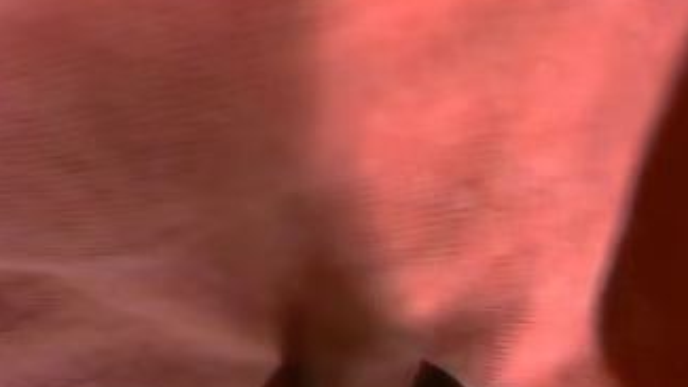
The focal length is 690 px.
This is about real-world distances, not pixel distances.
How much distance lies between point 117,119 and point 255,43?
17 millimetres

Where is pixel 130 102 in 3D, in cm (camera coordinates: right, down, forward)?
(-2.3, -1.0, 7.5)

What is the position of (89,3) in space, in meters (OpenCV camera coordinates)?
(-0.026, -0.020, 0.070)

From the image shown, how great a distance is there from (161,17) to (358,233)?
0.034m

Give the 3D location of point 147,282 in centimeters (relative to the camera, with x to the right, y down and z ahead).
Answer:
(-2.4, 1.1, 8.7)

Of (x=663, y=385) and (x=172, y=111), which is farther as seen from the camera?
(x=663, y=385)

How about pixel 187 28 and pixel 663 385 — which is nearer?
pixel 187 28

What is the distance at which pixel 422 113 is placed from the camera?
0.079 m

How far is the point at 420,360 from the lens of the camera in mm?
95

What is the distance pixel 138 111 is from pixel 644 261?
7.0 centimetres

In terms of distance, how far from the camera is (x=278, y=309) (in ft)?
0.298

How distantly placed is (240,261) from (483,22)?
1.62 inches

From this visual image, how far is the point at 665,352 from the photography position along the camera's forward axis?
0.102 metres

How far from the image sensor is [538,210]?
0.087 metres

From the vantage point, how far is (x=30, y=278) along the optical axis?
8.4 cm

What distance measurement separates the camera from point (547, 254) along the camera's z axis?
90 millimetres

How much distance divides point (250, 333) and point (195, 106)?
33 millimetres

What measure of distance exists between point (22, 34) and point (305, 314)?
47 mm

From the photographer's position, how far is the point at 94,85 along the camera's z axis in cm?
7.4

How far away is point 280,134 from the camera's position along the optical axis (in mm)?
78
